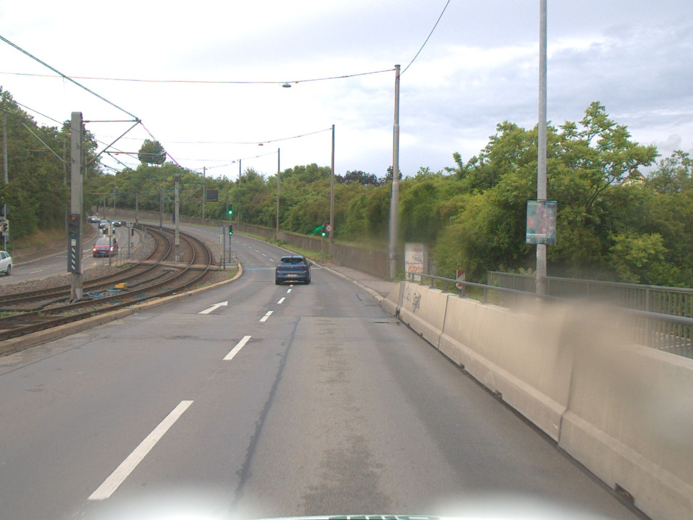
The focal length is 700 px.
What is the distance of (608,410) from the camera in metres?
5.19

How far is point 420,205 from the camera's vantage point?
39703mm

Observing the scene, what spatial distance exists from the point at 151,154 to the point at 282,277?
11980 millimetres

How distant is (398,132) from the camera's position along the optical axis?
37.9 m

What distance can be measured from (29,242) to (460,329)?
209 feet

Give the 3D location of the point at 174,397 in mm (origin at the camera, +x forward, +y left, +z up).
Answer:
(7590, 1861, -1414)

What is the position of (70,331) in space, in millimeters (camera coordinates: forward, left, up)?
(13225, 5210, -1285)

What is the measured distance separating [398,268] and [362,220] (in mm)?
19240

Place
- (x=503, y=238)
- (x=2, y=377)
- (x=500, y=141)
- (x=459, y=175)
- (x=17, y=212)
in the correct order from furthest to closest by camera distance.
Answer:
(x=17, y=212) > (x=459, y=175) > (x=503, y=238) > (x=500, y=141) > (x=2, y=377)

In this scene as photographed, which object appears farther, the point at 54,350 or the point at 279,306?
the point at 279,306

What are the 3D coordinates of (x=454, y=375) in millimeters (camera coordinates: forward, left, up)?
(9301, -1439, -1458)

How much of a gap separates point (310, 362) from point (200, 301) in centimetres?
1272

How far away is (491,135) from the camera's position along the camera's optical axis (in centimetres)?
2288

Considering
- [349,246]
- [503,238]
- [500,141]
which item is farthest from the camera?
[349,246]

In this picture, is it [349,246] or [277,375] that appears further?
[349,246]

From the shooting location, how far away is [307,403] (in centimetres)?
728

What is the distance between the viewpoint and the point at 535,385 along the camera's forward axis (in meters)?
6.88

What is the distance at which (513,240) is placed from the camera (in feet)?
79.5

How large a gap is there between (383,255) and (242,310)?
78.1ft

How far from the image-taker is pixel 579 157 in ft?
70.0

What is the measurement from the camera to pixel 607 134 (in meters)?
21.4

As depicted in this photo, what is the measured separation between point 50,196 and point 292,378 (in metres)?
71.0

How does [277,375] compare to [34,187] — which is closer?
[277,375]
